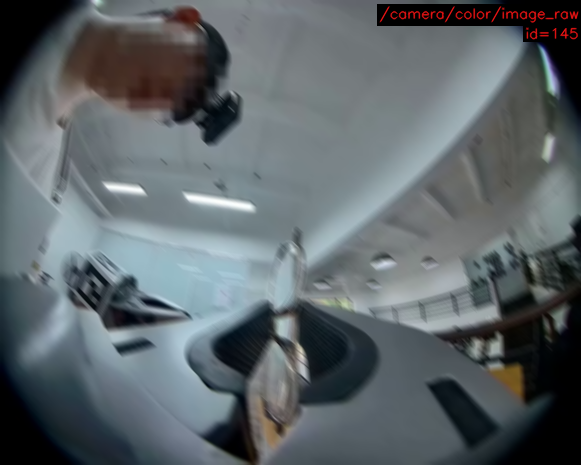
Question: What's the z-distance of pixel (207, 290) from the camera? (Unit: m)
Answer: Approximately 2.68 metres

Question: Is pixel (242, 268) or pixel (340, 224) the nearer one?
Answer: Pixel (340, 224)

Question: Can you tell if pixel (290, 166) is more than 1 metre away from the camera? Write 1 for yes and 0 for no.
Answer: 1

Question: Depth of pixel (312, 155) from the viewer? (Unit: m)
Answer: Approximately 2.61 metres

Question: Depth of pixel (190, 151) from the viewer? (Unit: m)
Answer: Approximately 2.40 metres

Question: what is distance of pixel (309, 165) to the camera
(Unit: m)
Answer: Approximately 2.80 metres

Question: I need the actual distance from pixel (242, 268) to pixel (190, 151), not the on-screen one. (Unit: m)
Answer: Approximately 2.98 metres

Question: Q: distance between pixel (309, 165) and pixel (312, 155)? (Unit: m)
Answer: Approximately 0.24 metres

